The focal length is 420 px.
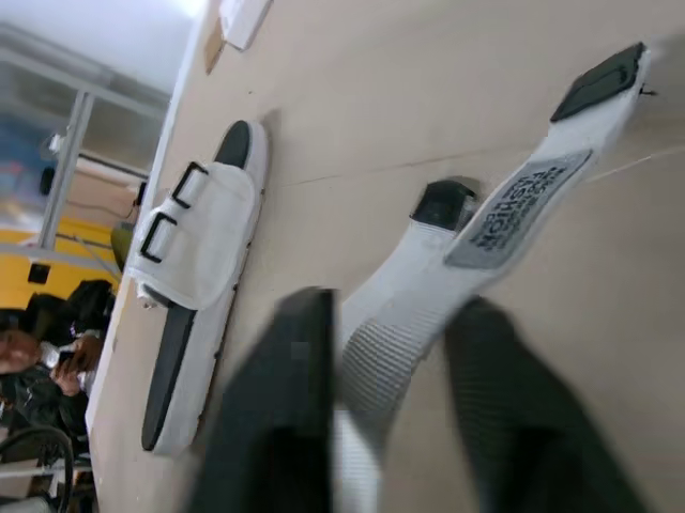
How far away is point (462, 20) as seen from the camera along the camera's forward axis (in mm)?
183

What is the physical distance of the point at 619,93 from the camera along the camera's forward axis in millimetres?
99

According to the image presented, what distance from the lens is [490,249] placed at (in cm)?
9.1

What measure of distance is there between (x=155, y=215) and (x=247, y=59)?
24.9 cm

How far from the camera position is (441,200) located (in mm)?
153

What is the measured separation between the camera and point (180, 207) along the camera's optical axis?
293 millimetres

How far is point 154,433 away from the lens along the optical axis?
29.0cm

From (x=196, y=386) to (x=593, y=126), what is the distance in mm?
285

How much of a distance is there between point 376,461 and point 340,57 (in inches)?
10.12

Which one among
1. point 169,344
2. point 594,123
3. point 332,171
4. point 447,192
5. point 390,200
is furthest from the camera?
point 169,344

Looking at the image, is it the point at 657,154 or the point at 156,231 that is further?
the point at 156,231

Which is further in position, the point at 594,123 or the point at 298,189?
the point at 298,189

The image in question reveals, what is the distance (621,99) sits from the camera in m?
0.098

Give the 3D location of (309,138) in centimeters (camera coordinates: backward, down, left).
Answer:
(-28.1, -8.2, 2.3)

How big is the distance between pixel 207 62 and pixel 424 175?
0.574m

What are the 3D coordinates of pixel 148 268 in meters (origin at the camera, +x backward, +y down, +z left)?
(-0.277, 0.007, 0.130)

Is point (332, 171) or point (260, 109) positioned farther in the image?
point (260, 109)

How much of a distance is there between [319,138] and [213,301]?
0.460 ft

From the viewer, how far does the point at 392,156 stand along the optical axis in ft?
0.669

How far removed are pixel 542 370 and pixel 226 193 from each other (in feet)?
0.896

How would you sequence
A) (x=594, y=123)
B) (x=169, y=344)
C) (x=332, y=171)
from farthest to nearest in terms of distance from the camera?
1. (x=169, y=344)
2. (x=332, y=171)
3. (x=594, y=123)

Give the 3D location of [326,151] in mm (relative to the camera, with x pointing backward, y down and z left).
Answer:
(-259, -67, 10)

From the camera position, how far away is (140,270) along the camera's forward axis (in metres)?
0.274
